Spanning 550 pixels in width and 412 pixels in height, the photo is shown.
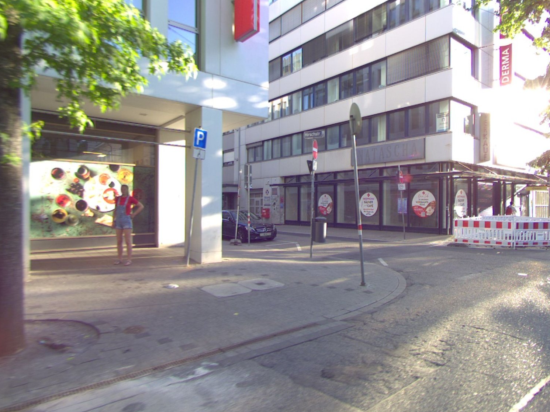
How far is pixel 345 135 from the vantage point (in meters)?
28.8

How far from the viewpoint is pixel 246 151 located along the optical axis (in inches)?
1282

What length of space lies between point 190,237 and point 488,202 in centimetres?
1857

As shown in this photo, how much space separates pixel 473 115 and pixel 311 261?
49.1 ft

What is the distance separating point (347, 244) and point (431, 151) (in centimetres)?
766

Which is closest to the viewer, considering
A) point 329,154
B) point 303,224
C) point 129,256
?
point 129,256

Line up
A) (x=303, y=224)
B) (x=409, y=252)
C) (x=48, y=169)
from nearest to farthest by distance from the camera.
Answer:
(x=48, y=169)
(x=409, y=252)
(x=303, y=224)

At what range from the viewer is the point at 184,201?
995cm

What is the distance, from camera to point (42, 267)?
8.19 metres

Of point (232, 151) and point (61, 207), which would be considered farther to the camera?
point (232, 151)

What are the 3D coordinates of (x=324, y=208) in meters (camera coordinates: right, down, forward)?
(3.42, 0.15, 25.19)

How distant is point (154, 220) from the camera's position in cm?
1217

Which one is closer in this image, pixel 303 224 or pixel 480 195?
pixel 480 195

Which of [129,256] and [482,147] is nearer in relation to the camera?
[129,256]

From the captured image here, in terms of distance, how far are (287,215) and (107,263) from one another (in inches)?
818

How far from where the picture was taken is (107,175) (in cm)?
1140

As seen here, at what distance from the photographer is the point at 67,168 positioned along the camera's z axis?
423 inches

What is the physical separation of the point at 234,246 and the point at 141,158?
5148 millimetres

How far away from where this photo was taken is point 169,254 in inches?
395

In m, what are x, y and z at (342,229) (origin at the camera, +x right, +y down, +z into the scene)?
(4.18, 1.38, 22.29)

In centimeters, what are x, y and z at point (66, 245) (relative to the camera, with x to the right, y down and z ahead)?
(-590, 109, 1075)

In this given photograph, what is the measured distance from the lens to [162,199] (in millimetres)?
12169

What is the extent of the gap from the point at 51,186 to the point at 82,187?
754mm
